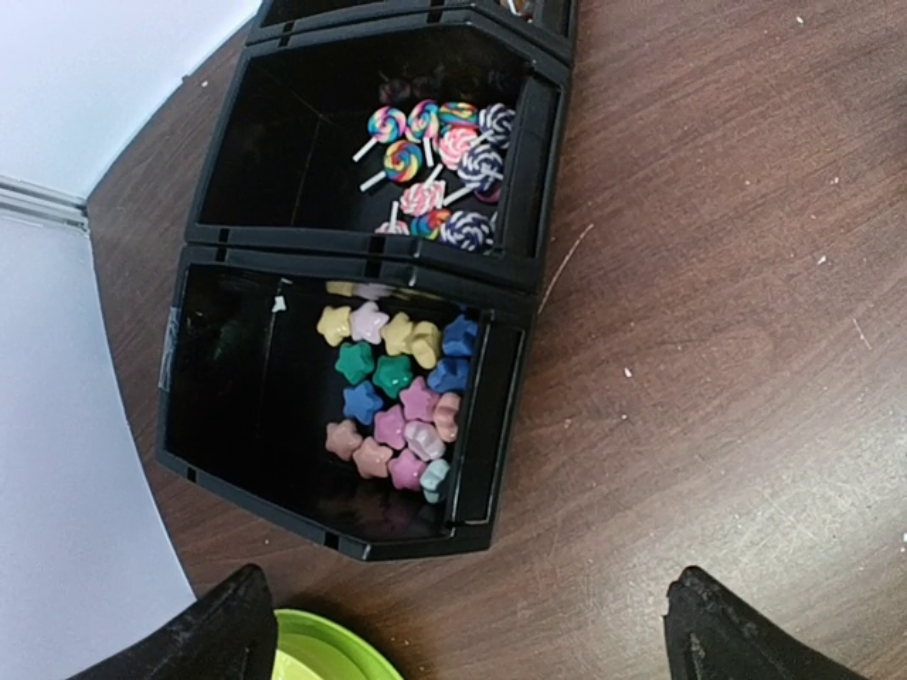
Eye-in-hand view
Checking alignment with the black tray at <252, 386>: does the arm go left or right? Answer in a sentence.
Relative to the gripper, the black tray at <252, 386> is on the left.
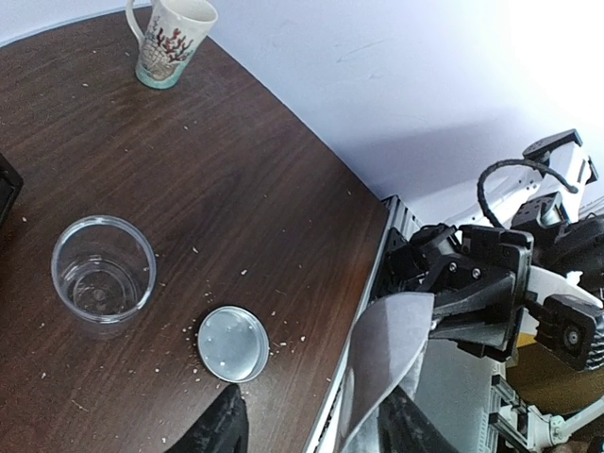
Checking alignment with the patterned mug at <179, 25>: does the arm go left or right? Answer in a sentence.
Relative to the gripper, the patterned mug at <179, 25> is on the left.
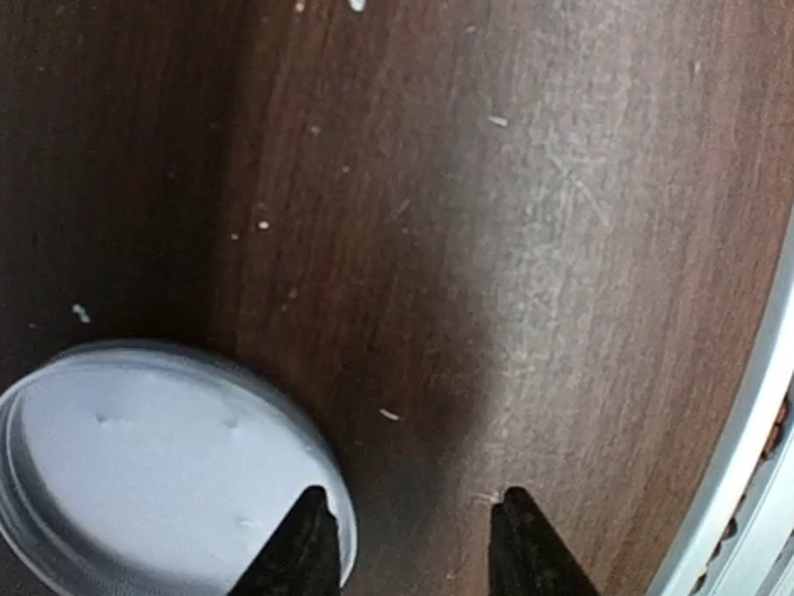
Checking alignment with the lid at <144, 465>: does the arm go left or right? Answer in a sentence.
Relative to the gripper, the lid at <144, 465> is on the left.
